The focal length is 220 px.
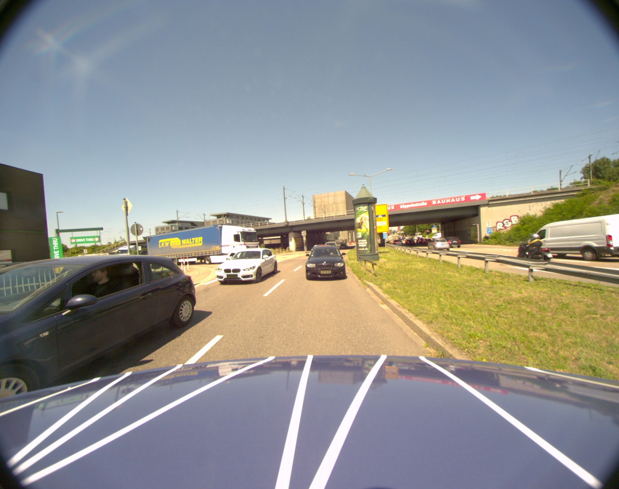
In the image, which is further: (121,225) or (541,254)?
(541,254)

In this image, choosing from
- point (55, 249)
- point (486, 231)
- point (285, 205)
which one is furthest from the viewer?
point (285, 205)

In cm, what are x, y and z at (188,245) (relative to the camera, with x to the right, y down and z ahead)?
(-1391, -17, 2465)

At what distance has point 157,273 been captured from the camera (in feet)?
12.7

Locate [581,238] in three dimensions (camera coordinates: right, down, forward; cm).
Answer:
(1580, -50, 1271)

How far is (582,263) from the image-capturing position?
39.7ft

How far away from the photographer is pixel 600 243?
11.8 m

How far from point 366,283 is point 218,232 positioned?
61.0 ft

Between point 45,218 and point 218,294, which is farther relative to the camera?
point 45,218

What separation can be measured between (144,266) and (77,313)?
120cm

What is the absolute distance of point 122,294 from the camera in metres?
3.32

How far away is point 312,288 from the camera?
8101 millimetres

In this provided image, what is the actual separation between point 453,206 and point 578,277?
111ft

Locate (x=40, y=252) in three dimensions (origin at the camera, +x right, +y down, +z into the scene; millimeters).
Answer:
(-17782, 359, 14276)

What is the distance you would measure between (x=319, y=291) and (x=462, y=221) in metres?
46.4

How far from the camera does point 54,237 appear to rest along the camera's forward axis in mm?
12288

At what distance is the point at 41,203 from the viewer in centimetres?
1457

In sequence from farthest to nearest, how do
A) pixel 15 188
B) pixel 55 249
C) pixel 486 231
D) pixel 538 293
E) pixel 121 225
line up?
pixel 486 231 > pixel 15 188 > pixel 55 249 > pixel 121 225 > pixel 538 293

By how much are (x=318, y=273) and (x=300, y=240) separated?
4586 centimetres

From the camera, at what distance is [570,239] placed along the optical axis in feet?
43.6

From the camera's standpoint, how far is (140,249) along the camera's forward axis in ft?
173

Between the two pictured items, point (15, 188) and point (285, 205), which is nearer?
point (15, 188)

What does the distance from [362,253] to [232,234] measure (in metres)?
13.3
